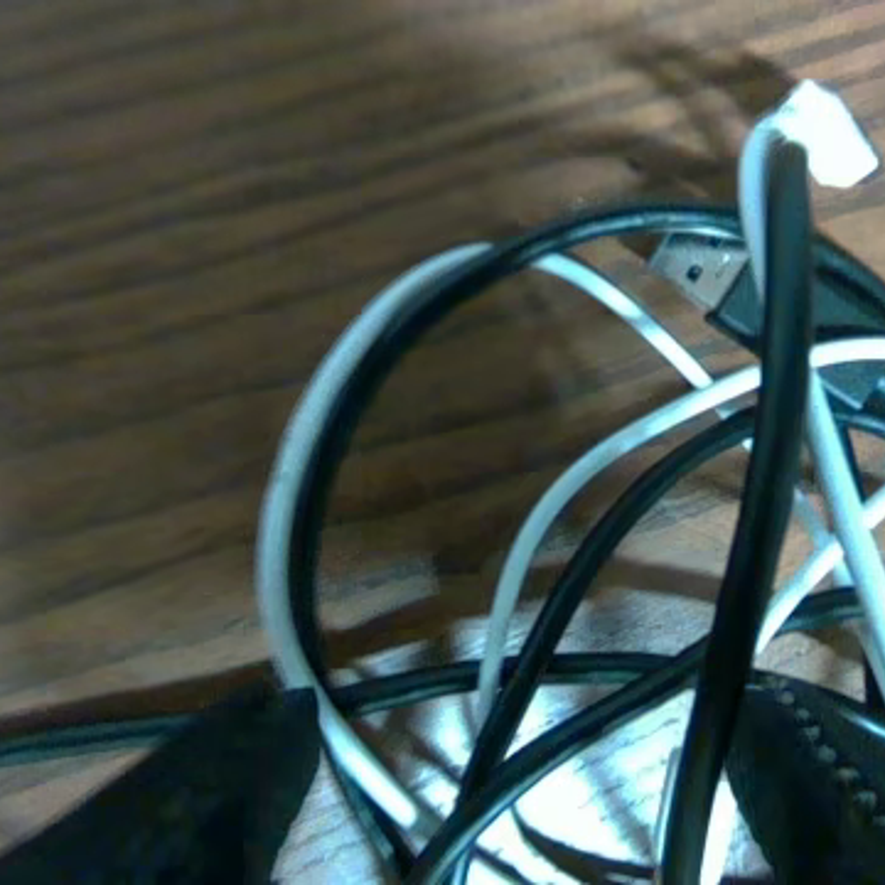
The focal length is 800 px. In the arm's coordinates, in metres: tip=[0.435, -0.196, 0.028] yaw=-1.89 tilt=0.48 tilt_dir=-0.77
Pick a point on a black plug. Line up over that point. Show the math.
Black plug: pixel (706, 261)
Spot straight below the gripper: (483, 665)
Error right in the picture ≈ 0.037 m
Error up in the picture ≈ 0.063 m
Picture right, in the arm's axes = (cos(yaw), sin(yaw)) = (cos(-1.89), sin(-1.89)) = (-0.314, -0.949)
Picture up, in the arm's axes = (-sin(yaw), cos(yaw)) = (0.949, -0.314)
Move = error right × picture right + error up × picture up = 0.037 × (-0.314, -0.949) + 0.063 × (0.949, -0.314) = (0.048, -0.055) m
Target = tip + move = (0.435, -0.196) + (0.048, -0.055) = (0.483, -0.251) m
Length of the move = √(0.048² + (-0.055)²) = 0.073 m
Lined up before the move (within 0.02 m)? 0.073 ≥ 0.02, so no
